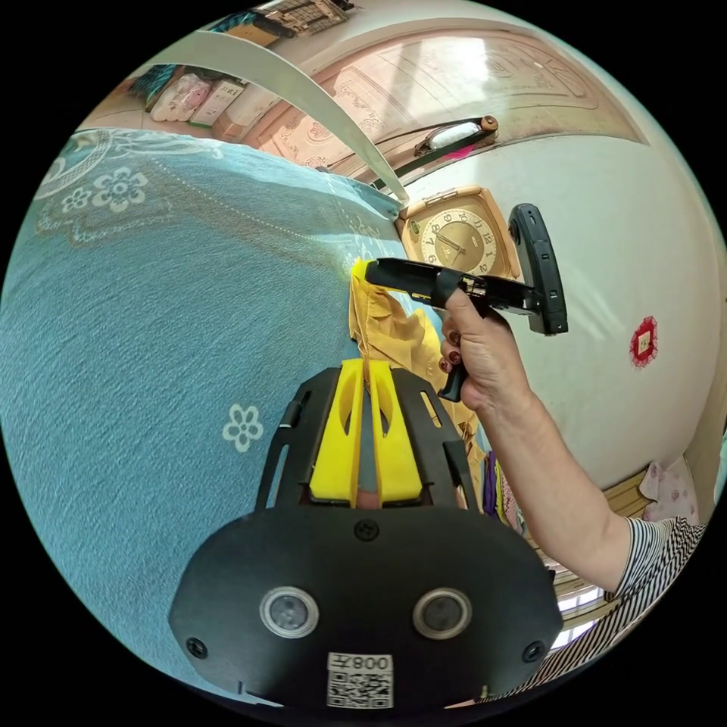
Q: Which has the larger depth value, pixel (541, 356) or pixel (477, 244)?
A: Pixel (541, 356).
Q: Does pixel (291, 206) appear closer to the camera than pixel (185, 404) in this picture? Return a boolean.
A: False
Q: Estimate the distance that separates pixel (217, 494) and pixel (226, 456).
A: Approx. 2.2 cm.
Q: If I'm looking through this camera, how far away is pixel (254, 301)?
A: Approx. 14.0 cm.
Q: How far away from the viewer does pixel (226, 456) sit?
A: Approx. 9.4 cm.
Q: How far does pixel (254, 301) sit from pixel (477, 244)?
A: Approx. 79.4 cm.
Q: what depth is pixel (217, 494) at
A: Approx. 8.1 cm.
